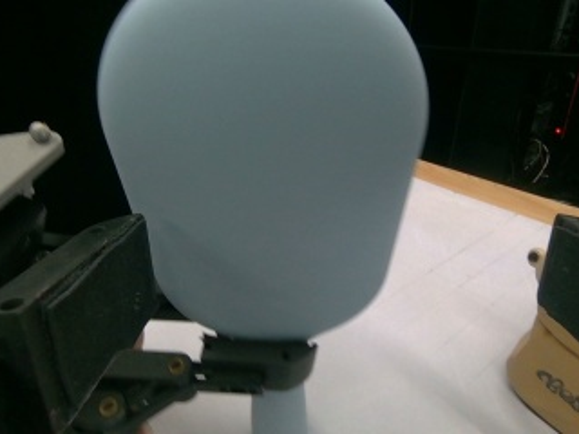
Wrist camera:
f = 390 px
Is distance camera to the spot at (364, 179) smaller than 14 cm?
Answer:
yes
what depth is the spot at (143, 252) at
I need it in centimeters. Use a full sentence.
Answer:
From where the picture was taken, the spot at (143, 252) is about 9.0 cm away.
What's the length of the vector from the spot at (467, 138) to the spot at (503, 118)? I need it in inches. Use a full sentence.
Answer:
A string stretched from the spot at (467, 138) to the spot at (503, 118) would measure 7.0 in.
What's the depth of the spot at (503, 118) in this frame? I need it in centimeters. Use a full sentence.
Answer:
From the viewpoint of this photo, the spot at (503, 118) is 139.7 cm away.
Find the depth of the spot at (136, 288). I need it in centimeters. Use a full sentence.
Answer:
Seen from the camera, the spot at (136, 288) lies at a depth of 8.7 cm.
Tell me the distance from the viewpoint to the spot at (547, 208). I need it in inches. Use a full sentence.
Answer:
From the viewpoint of this photo, the spot at (547, 208) is 16.5 in away.
